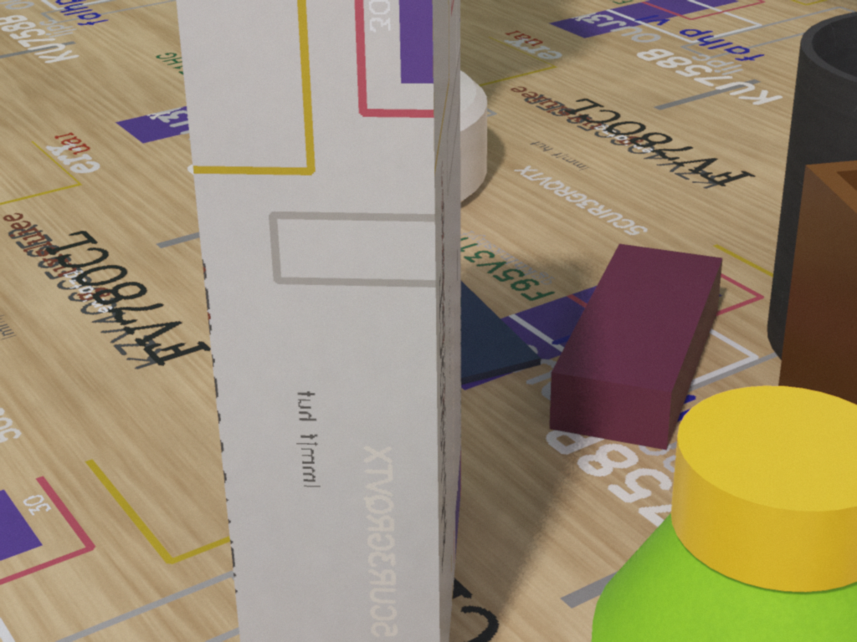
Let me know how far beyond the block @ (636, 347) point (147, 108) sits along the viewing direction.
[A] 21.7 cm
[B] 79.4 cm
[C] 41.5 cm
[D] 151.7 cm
A
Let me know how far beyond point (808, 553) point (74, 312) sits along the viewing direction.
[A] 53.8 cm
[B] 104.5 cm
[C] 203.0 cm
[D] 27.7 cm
D
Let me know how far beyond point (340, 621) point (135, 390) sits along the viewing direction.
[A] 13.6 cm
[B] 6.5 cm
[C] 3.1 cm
A
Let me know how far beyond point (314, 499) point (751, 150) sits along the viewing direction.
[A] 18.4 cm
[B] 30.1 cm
B
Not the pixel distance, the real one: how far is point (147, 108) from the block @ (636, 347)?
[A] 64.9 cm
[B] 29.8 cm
B
